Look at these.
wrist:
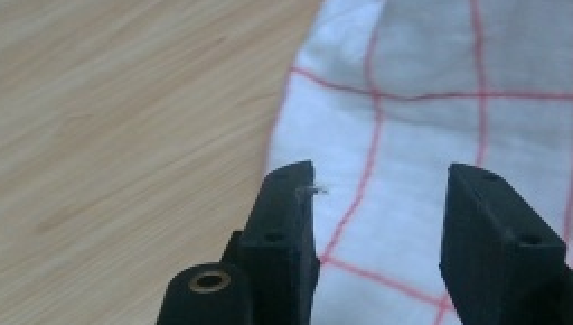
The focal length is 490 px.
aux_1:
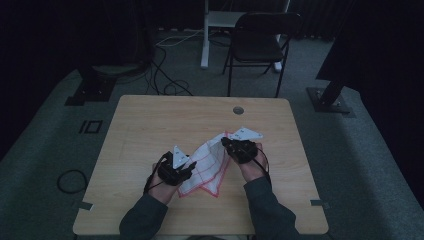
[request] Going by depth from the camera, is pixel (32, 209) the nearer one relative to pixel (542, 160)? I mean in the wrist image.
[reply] Nope.
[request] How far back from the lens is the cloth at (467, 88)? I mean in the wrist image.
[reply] I'd say 226 mm.
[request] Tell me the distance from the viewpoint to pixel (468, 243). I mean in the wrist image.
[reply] Roughly 88 mm from the viewpoint.
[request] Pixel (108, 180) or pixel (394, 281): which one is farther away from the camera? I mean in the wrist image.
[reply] It would be pixel (108, 180).
